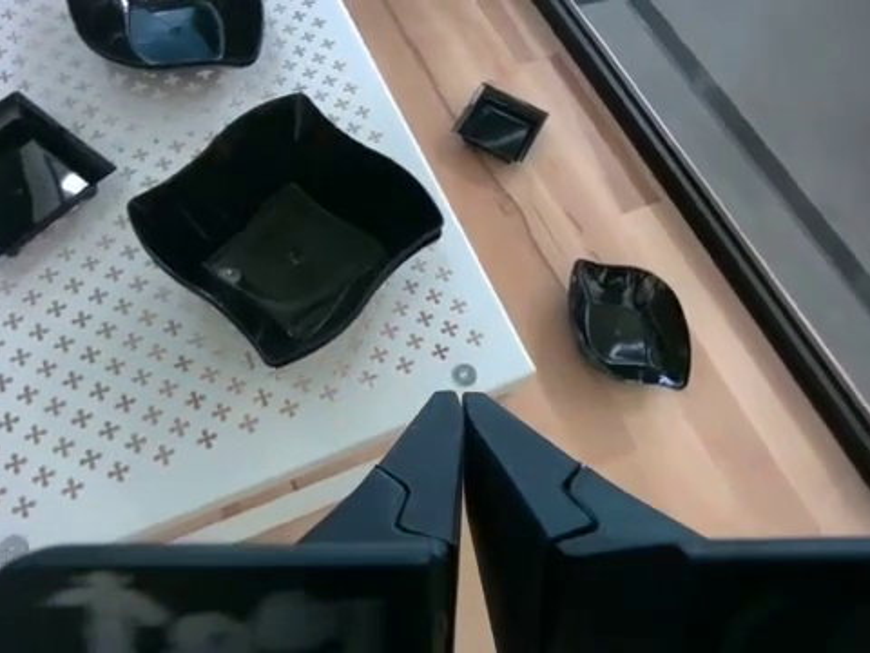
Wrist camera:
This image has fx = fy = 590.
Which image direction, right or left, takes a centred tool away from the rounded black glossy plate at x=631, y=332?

left

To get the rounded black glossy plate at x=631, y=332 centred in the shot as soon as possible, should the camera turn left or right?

right

